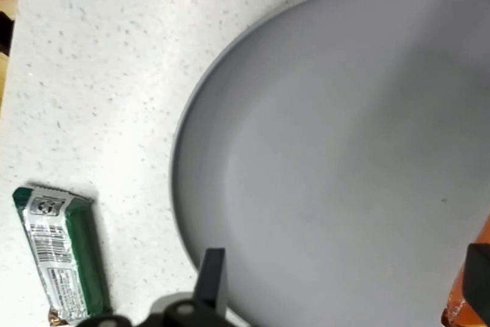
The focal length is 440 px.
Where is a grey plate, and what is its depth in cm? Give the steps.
Location: (372, 105)
Edges: (230, 47), (477, 232)
Apparent size = √((477 − 230)² + (232 − 47)²) = 309 px
Actual size ≈ 19.3 cm
Distance from the camera = focal length × actual size / apparent size = 440 × 19.3 / 309 = 27.5 cm
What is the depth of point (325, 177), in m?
0.286
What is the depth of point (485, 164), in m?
0.265
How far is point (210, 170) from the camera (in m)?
0.298
